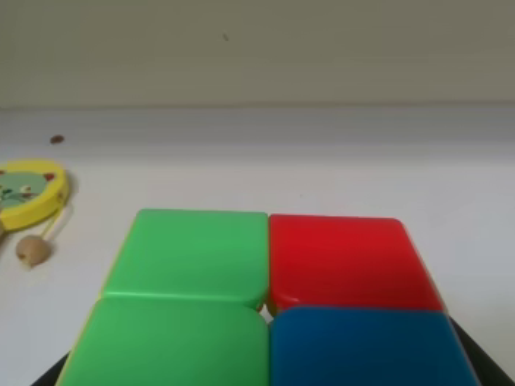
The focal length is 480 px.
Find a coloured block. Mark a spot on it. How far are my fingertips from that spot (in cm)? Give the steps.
Where the fingertips would meet: at (240, 327), depth ≈ 9.9 cm
Coloured block: at (164, 372), depth ≈ 6.1 cm
Forward = object depth - fingertip depth = 6.1 - 9.9 = -3.8 cm
Right of the fingertips ≈ -1.0 cm
Down from the fingertips ≈ -0.6 cm
Straight-line distance = √(forward² + right² + down²) = √((-3.8)² + (-1.0)² + (-0.6)²) = 4.0 cm
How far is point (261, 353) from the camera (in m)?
0.063
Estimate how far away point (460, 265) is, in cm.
20.0
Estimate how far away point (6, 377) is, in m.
0.163
